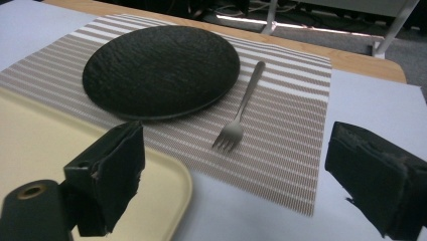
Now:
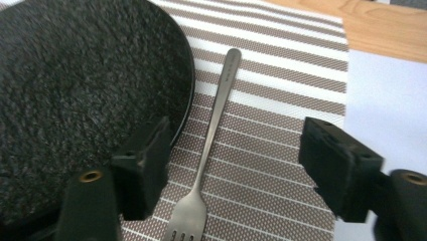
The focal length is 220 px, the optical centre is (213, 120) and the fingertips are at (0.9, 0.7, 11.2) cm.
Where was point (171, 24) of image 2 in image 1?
[226, 44]
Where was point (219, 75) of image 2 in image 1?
[251, 73]
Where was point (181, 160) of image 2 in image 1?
[227, 107]
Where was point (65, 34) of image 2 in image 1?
[165, 45]
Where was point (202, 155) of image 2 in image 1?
[241, 106]
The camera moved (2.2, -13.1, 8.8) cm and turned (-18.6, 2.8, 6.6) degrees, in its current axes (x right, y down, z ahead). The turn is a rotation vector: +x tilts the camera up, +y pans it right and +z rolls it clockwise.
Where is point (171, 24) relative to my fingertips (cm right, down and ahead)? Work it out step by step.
In image 1: (226, 44)
Lens distortion: small
Corrected for the turn = (226, 44) rotated by (18.6, -2.8, -6.6) degrees = (201, -50)
Shift in y = -50 - 24 = -74 px
Pixels from centre = -50 - 120 = -170 px
Depth = (focal length * move down - pixels from centre * move ahead) / shift = (220 * (-13.1) - (-170) * 8.8) / (-74) = (-2882 - (-1496)) / (-74) = -1386 / (-74) = 18.7 cm
Right of the camera = (x - centre x) * depth / focal length = (171 - 213) * 18.7 / 220 = -3.6 cm
Down from the camera = (y - centre y) * depth / focal length = (24 - 120) * 18.7 / 220 = -8.2 cm
From the fingertips = (right, down, depth) - fingertips = (-3.6, -8.2, 18.7) - (0.9, 0.7, 11.2) = (-4.5, -8.9, 7.5) cm
Would closing now pinch that exact spot? no
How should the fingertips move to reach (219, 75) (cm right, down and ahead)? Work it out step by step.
In image 1: (251, 73)
Lens distortion: small
Corrected for the turn = (251, 73) rotated by (18.6, -2.8, -6.6) degrees = (234, -14)
Shift in y = -14 - 75 = -89 px
Pixels from centre = -14 - 120 = -134 px
Depth = (focal length * move down - pixels from centre * move ahead) / shift = (220 * (-13.1) - (-134) * 8.8) / (-89) = (-2882 - (-1179.2)) / (-89) = -1702.8 / (-89) = 19.1 cm
Right of the camera = (x - centre x) * depth / focal length = (219 - 213) * 19.1 / 220 = 0.5 cm
Down from the camera = (y - centre y) * depth / focal length = (75 - 120) * 19.1 / 220 = -3.9 cm
From the fingertips = (right, down, depth) - fingertips = (0.5, -3.9, 19.1) - (0.9, 0.7, 11.2) = (-0.4, -4.6, 7.9) cm
Would closing now pinch that exact spot? no
